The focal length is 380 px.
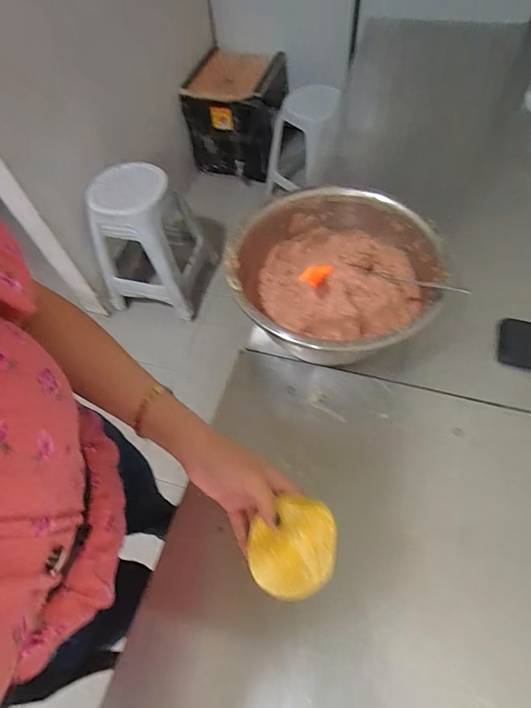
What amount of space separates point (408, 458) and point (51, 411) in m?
0.413

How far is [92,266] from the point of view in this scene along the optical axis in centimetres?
142.2

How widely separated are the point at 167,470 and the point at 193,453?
3.000 feet

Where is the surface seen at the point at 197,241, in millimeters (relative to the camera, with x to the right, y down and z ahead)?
(-280, -464, 1583)

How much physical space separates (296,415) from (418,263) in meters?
0.282

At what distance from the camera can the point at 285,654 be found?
1.300 ft

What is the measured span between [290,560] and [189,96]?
1.922 meters

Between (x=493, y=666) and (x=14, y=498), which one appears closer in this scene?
(x=14, y=498)

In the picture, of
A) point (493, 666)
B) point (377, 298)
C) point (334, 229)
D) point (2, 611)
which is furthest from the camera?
point (334, 229)

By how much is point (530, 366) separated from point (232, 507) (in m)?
0.449

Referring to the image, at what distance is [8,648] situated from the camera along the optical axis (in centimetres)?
20.2

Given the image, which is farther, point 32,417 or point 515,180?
point 515,180

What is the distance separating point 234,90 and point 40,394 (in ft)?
5.797

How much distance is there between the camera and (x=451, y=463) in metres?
0.475

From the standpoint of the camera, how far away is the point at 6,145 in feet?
3.674

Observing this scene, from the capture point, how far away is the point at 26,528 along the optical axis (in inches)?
8.49

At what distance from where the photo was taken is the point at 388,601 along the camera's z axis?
41.1cm

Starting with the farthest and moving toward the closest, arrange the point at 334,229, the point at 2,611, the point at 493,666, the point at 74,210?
the point at 74,210 → the point at 334,229 → the point at 493,666 → the point at 2,611

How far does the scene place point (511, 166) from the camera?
76.4cm

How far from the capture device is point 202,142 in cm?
187.4

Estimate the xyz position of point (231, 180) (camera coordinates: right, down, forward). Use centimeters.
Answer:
(-17.4, -88.4, 196.0)

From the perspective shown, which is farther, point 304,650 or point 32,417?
point 304,650

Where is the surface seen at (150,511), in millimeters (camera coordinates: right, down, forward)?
(-233, 317, 776)
